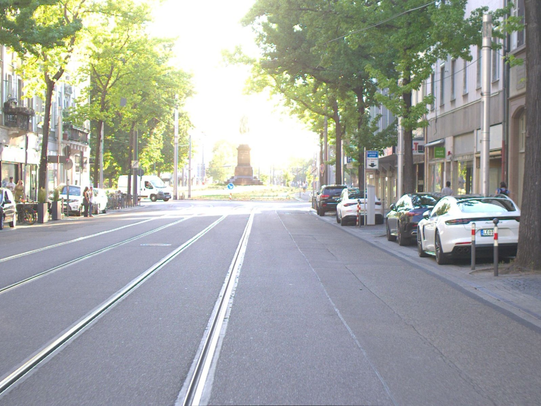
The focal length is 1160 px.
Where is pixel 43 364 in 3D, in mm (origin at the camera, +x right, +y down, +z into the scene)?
(-1931, 1361, 9887)

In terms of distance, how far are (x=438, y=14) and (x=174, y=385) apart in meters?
30.6

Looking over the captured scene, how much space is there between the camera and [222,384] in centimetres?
889

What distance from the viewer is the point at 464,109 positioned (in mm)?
53422

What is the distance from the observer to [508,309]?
15.1 m

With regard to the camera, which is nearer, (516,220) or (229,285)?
(229,285)

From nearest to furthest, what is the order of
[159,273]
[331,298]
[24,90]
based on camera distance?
[331,298] < [159,273] < [24,90]

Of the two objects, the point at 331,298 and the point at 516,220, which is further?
the point at 516,220

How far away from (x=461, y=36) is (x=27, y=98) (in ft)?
118

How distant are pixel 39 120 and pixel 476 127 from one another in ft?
91.4

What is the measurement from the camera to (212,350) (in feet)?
35.4

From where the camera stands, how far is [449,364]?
10.1m

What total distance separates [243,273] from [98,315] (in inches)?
282

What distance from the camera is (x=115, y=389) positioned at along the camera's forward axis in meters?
8.61

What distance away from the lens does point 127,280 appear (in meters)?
18.0

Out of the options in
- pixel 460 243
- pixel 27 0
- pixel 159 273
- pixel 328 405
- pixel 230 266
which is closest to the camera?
pixel 328 405

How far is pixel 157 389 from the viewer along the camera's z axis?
28.2 feet

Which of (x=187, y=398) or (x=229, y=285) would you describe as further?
(x=229, y=285)

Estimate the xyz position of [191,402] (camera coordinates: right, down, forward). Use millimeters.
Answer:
(-555, 1392, 8150)

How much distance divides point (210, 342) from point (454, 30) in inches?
952

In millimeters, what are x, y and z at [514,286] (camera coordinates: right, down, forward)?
(3823, 1289, 18095)

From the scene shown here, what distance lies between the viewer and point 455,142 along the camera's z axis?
5585cm

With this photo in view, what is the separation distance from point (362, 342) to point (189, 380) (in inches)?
102
